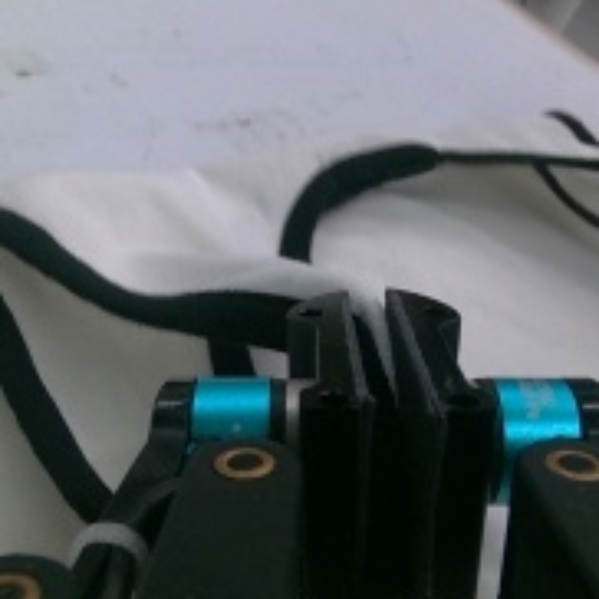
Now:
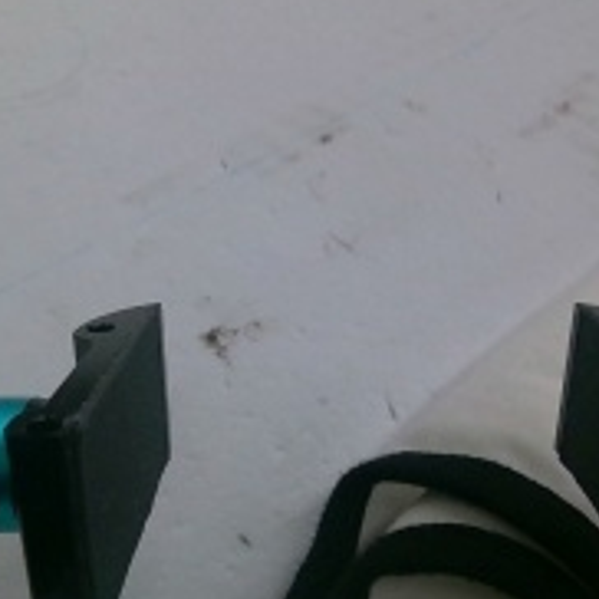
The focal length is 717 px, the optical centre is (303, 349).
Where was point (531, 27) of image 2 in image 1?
[257, 69]
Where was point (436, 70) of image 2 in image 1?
[154, 66]
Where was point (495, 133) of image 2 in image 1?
[173, 118]
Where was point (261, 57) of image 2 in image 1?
[7, 7]
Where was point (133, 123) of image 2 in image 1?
out of view
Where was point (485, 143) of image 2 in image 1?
[160, 121]
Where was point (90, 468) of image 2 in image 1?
on the gripper
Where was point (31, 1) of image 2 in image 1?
out of view
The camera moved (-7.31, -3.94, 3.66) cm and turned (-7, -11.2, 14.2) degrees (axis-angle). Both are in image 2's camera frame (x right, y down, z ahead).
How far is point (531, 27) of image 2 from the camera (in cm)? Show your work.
In image 1: (257, 69)
Lens distortion: small
With the camera's turn undone = (257, 69) rotated by (7, 11.2, -14.2) degrees = (315, -32)
Disparity in x = 315 - 531 = -216 px
Pixels from centre = 315 - 303 = 12 px
Depth = (focal length * move right - pixels from centre * move ahead) / disparity = (717 * (-7.31) - 12 * 3.66) / (-216) = (-5241.27 - 43.92) / (-216) = -5285.19 / (-216) = 24.5 cm
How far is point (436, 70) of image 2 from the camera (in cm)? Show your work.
In image 1: (154, 66)
Lens distortion: small
With the camera's turn undone = (154, 66) rotated by (7, 11.2, -14.2) degrees = (214, 1)
Disparity in x = 214 - 436 = -222 px
Pixels from centre = 214 - 303 = -89 px
Depth = (focal length * move right - pixels from centre * move ahead) / disparity = (717 * (-7.31) - (-89) * 3.66) / (-222) = (-5241.27 - (-325.74)) / (-222) = -4915.53 / (-222) = 22.1 cm
